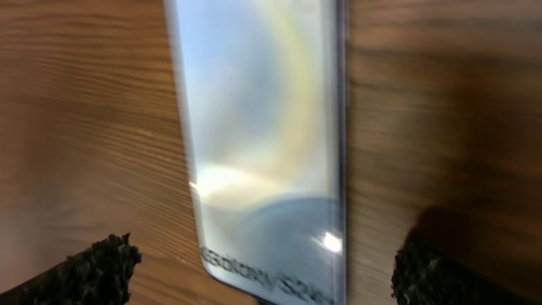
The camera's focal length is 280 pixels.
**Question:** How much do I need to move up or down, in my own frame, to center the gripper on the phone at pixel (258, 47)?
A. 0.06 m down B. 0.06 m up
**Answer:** B. 0.06 m up

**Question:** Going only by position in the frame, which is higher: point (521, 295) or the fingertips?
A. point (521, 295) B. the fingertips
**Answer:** B. the fingertips

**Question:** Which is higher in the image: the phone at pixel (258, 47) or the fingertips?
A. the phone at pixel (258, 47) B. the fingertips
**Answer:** A. the phone at pixel (258, 47)

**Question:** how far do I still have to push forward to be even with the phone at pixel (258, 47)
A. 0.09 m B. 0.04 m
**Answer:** B. 0.04 m

